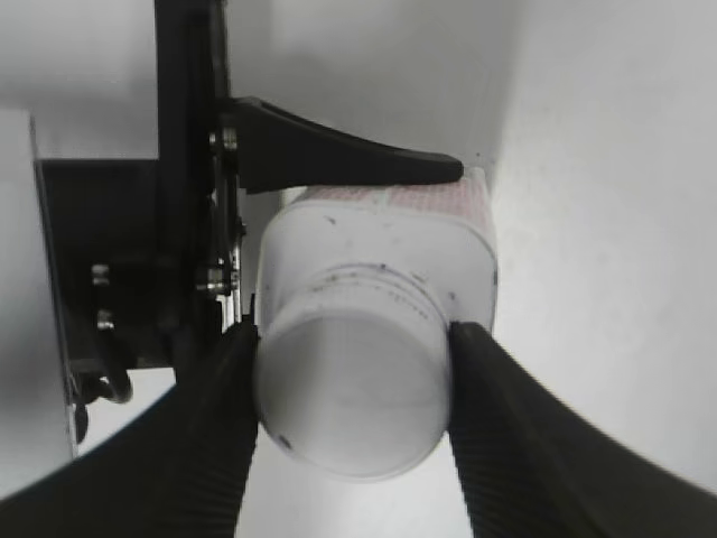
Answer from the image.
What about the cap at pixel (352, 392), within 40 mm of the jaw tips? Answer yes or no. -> yes
